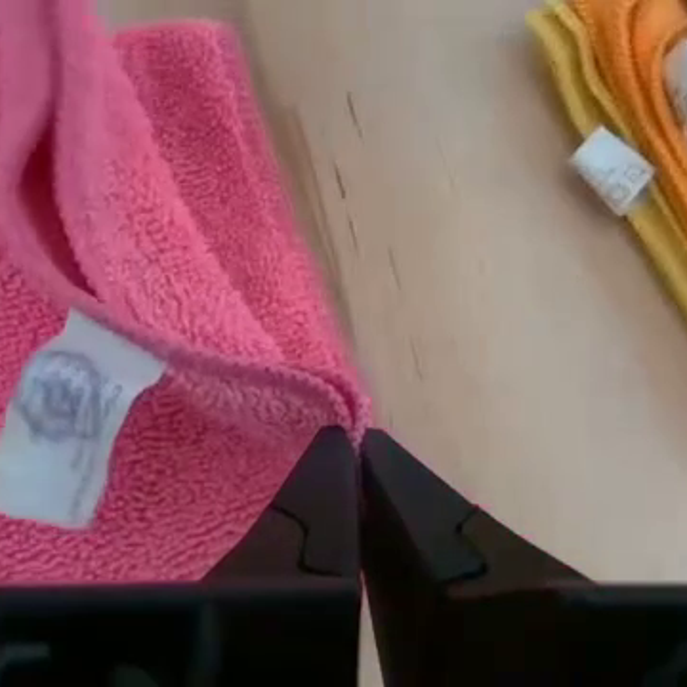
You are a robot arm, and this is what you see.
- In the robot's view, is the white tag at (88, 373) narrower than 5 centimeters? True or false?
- true
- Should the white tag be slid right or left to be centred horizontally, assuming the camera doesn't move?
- right
